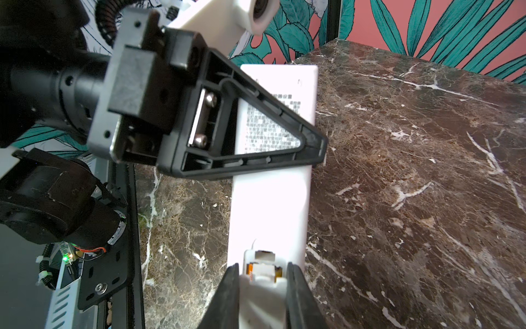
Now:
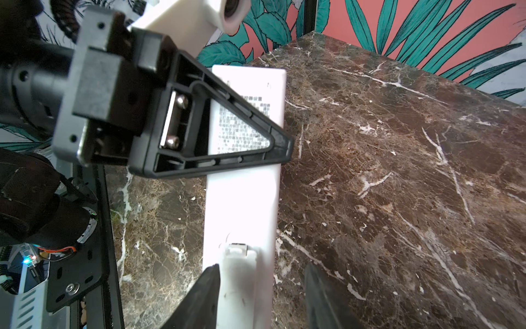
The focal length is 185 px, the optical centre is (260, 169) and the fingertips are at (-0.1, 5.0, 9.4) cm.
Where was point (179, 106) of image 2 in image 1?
[208, 105]
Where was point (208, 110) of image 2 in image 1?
[236, 109]
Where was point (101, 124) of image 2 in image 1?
[133, 121]
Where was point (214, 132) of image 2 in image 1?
[241, 131]
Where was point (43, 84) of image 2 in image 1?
[85, 87]
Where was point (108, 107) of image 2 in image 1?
[140, 102]
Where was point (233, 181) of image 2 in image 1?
[261, 183]
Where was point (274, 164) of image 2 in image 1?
[305, 166]
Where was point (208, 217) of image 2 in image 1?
[233, 221]
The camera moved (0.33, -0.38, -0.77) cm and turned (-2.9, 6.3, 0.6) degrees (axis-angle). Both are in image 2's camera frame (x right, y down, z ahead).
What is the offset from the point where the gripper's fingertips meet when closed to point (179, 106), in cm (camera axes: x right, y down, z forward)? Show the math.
In image 1: (208, 105)
Lens distortion: small
Corrected for the turn = (208, 105) rotated by (2.9, -6.3, -0.6) degrees = (183, 92)
Parallax in y = 92 − 106 = -14 px
Pixels from centre = 92 − 169 = -77 px
Depth = (focal length × move down − pixels from centre × move ahead) ÷ parallax = (185 × (-0.38) − (-77) × (-0.77)) ÷ (-14) = (-70.3 − 59.29) ÷ (-14) = -129.59 ÷ (-14) = 9.3 cm
Right of the camera ≈ -4.1 cm
Down from the camera ≈ -3.0 cm
Offset = (right, down, depth) − fingertips = (-4.1, -3.0, 9.3) − (-0.1, 5.0, 9.4) = (-4.0, -8.0, -0.1) cm
Is that point where the fingertips would close? no
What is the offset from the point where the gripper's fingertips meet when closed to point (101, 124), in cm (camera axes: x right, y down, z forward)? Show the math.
In image 1: (133, 121)
Lens distortion: small
Corrected for the turn = (133, 121) rotated by (2.9, -6.3, -0.6) degrees = (98, 108)
Parallax in y = 108 − 124 = -16 px
Pixels from centre = 108 − 169 = -61 px
Depth = (focal length × move down − pixels from centre × move ahead) ÷ parallax = (185 × (-0.38) − (-61) × (-0.77)) ÷ (-16) = (-70.3 − 46.97) ÷ (-16) = -117.27 ÷ (-16) = 7.3 cm
Right of the camera = (x − centre x) × depth ÷ focal length = (101 − 260) × 7.3 ÷ 185 = -6.3 cm
Down from the camera = (y − centre y) × depth ÷ focal length = (124 − 169) × 7.3 ÷ 185 = -1.8 cm
Offset = (right, down, depth) − fingertips = (-6.3, -1.8, 7.3) − (-0.1, 5.0, 9.4) = (-6.2, -6.8, -2.1) cm
Is that point where the fingertips would close? no
